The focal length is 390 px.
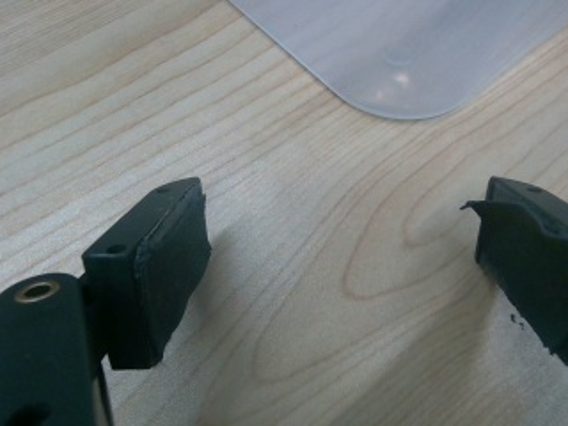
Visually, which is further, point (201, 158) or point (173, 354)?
point (201, 158)

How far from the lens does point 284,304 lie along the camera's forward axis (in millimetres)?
99

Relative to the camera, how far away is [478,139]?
0.379ft

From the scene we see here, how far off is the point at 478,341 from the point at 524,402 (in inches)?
0.64

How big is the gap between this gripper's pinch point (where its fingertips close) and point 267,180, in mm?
29

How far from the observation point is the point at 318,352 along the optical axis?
0.093 meters

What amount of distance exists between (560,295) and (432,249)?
0.122 feet

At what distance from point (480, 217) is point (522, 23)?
8.9cm

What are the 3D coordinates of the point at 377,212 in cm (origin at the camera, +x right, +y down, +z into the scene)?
(2.7, 0.0, 10.8)

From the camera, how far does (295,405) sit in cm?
8.9

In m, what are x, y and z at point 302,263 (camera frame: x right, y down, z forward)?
(0.005, 0.014, 0.103)

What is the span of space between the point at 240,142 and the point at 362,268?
0.053 metres

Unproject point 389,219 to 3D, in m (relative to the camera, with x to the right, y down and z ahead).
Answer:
(0.030, 0.002, 0.106)

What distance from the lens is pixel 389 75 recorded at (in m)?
0.128

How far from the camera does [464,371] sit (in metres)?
0.089

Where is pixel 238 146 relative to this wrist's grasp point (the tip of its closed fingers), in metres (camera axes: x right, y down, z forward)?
(-0.033, -0.027, 0.008)

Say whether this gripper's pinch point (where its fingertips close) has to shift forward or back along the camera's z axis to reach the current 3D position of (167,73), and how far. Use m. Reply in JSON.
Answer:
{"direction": "forward", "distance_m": 0.022}

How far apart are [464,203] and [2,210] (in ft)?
0.433

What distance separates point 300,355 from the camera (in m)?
0.093

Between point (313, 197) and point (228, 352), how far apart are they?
4.7 centimetres

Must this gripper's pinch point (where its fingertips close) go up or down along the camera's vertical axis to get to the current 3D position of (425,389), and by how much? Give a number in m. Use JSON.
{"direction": "down", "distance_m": 0.036}

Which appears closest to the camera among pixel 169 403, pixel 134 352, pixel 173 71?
pixel 134 352

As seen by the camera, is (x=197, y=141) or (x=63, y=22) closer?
(x=197, y=141)

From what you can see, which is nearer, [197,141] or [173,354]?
[173,354]

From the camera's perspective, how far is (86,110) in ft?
0.421

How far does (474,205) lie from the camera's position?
0.103 m

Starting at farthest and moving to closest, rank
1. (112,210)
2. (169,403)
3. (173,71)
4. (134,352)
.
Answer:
(173,71) → (112,210) → (169,403) → (134,352)
